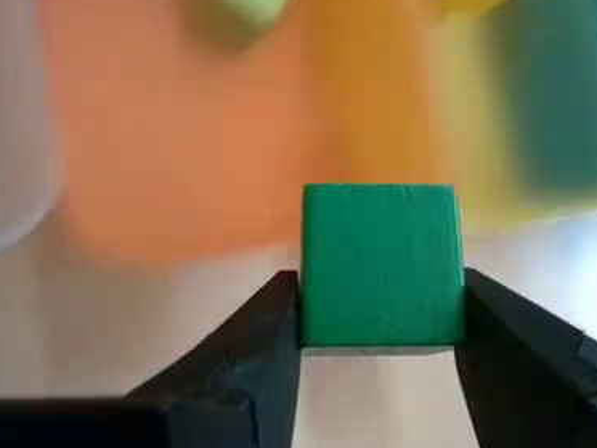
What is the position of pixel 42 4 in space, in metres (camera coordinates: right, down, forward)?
(-0.092, -0.079, 0.189)

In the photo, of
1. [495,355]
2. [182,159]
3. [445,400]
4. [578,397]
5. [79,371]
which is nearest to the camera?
[578,397]

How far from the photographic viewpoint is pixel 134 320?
0.192m

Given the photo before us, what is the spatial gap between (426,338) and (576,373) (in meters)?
0.029

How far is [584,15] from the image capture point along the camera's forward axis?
10.05 inches

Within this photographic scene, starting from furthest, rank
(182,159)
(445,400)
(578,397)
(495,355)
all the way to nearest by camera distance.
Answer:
(445,400) > (182,159) > (495,355) > (578,397)

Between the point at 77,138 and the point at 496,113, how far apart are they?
22.8cm

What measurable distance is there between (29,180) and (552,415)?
0.174 metres

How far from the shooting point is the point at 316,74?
240mm

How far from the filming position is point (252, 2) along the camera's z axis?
19.6cm

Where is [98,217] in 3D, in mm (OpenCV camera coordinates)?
(-71, -2, 190)

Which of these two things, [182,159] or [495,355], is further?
[182,159]

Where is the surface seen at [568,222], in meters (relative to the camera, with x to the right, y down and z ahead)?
(0.174, -0.001, 0.324)

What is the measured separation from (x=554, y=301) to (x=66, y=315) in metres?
0.266

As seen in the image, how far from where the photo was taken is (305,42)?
241 mm

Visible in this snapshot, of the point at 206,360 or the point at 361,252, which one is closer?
the point at 206,360

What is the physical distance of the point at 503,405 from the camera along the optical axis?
80 millimetres

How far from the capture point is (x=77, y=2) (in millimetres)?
195

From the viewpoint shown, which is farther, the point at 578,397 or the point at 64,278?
the point at 64,278

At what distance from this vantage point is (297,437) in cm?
21.7

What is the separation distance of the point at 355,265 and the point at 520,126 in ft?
0.795

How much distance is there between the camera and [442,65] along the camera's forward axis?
0.285 metres

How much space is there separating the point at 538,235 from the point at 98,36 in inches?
10.17
